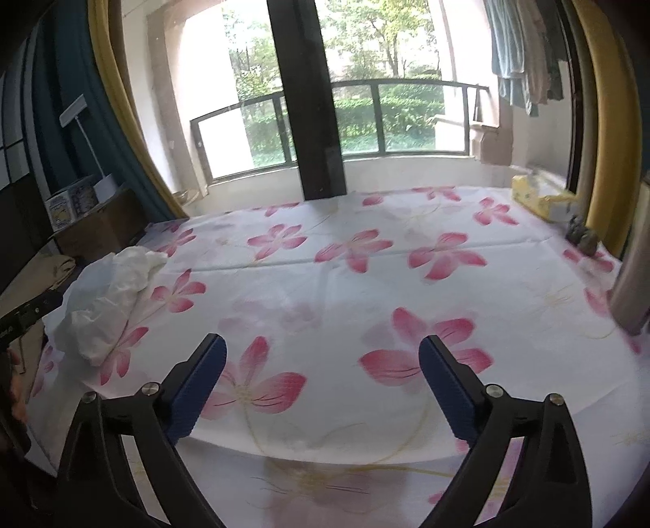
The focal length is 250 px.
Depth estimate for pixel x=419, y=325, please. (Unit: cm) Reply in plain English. Maybe 20.9 cm.
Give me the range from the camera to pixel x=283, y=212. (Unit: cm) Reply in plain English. That's 47.7 cm.
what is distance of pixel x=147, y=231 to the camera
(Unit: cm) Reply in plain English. Looks like 54.8 cm.
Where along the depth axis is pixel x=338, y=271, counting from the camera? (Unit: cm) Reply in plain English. It's 29.4 cm away.
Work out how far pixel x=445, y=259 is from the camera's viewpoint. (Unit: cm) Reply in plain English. Approximately 27.4 cm.
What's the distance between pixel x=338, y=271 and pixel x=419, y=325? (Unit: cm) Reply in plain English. Straight line: 11.8 cm.
